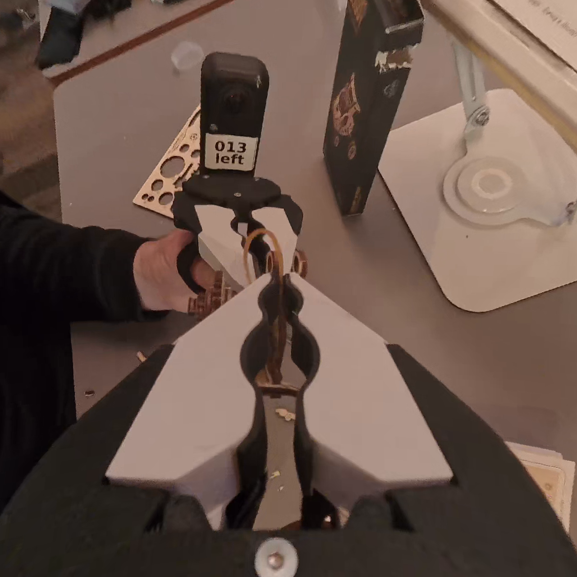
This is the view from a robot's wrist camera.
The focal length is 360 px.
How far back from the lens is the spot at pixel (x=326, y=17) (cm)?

52.2 cm or so.

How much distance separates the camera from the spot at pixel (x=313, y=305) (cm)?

11.1 cm, roughly.

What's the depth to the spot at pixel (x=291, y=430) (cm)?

The spot at pixel (x=291, y=430) sits about 31.7 cm away.

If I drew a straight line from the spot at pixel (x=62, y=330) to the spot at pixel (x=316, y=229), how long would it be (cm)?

About 31.5 cm.

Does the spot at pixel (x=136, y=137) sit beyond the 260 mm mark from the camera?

yes

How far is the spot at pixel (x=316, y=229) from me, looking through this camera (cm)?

39.5 cm or so.

